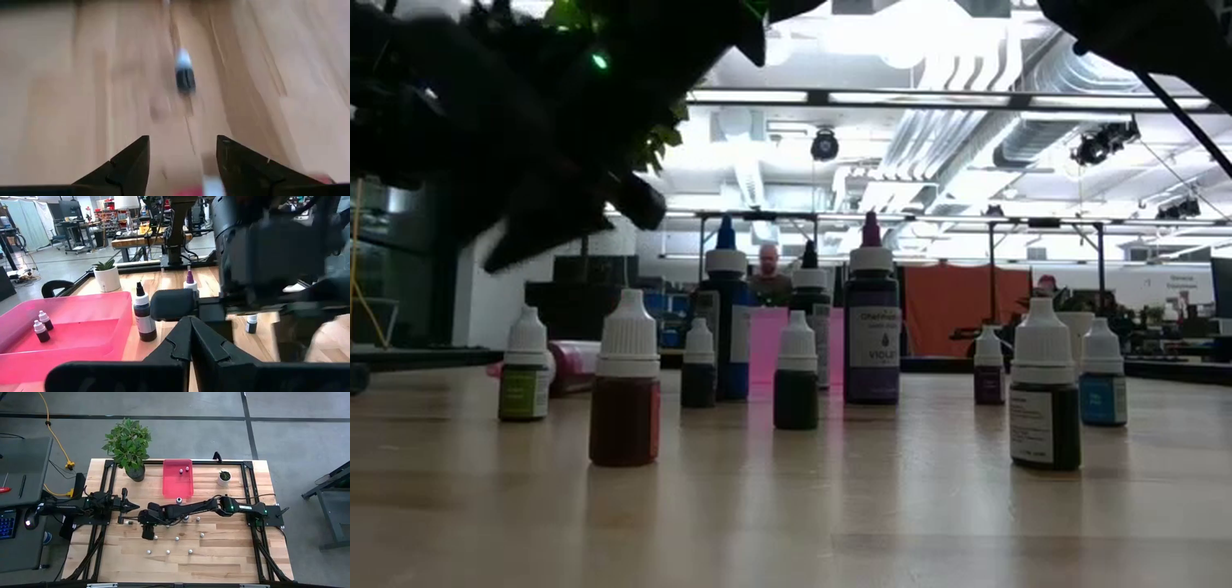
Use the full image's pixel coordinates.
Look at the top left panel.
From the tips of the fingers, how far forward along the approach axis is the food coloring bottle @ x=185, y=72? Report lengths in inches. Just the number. 4.0
